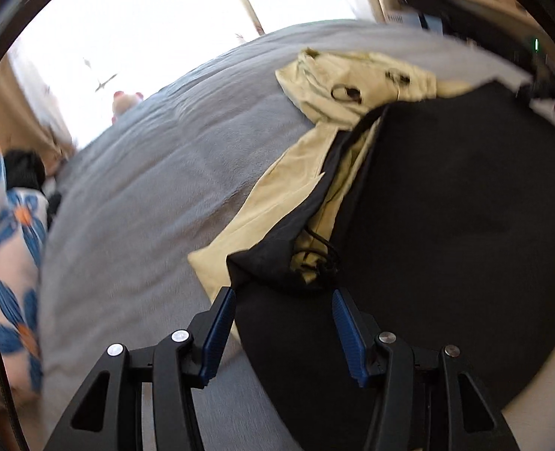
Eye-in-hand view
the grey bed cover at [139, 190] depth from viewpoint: 30 centimetres.
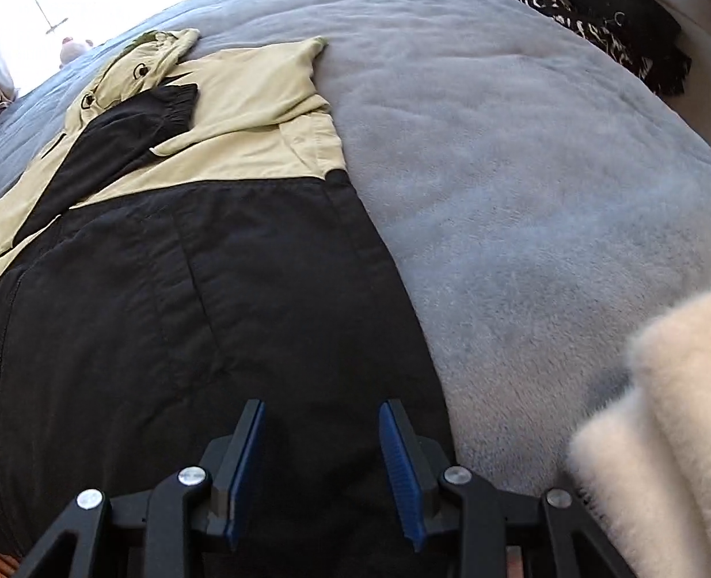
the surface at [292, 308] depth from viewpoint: 15 centimetres.
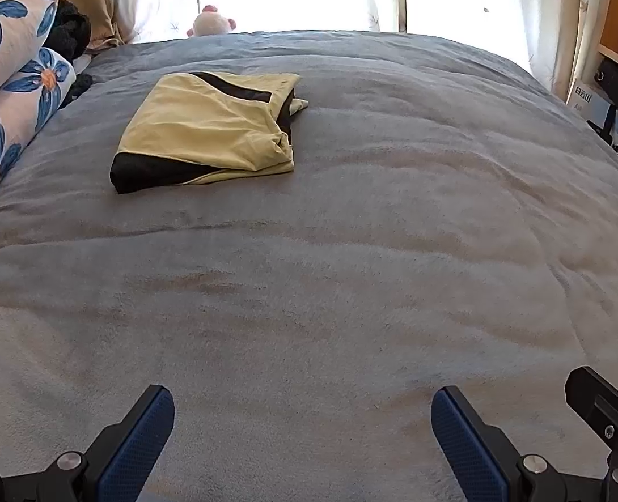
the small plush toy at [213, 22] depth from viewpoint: 112 centimetres.
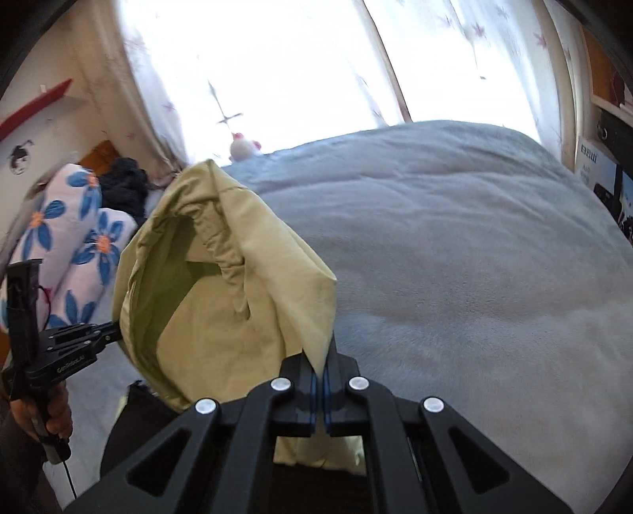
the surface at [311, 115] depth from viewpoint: 82 centimetres.
